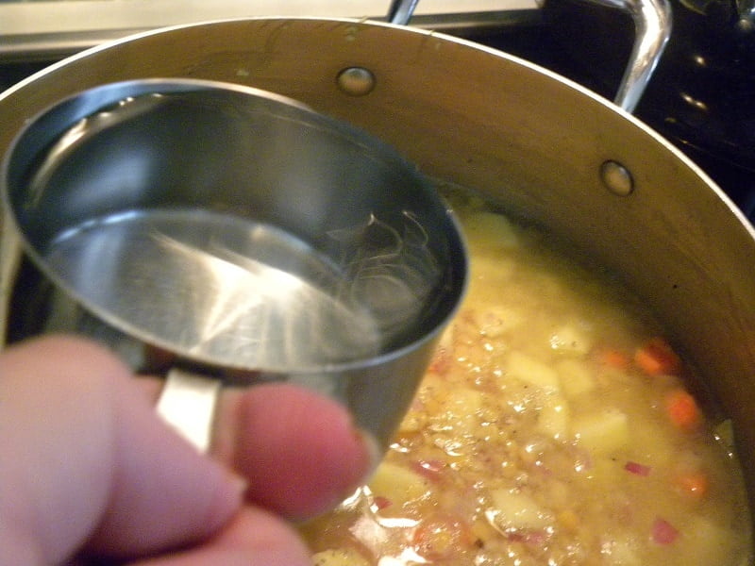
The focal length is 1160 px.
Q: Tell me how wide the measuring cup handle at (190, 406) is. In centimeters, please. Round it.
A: The measuring cup handle at (190, 406): about 1 cm.
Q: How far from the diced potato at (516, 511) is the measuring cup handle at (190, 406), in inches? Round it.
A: Looks like 5 in.
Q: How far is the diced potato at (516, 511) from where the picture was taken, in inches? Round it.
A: 11 in from the camera.
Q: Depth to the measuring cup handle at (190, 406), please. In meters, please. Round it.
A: Its depth is about 0.20 m.
